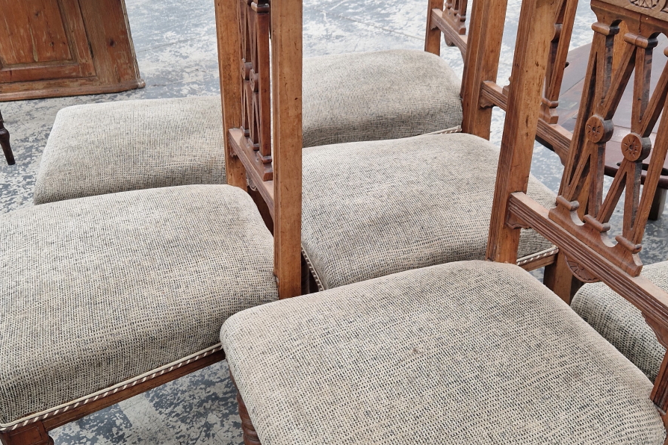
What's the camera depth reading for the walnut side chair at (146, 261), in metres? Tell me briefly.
Approximately 1.285 m.
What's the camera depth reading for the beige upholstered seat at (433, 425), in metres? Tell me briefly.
Approximately 1.005 m.
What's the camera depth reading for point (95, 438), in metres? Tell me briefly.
Approximately 1.624 m.
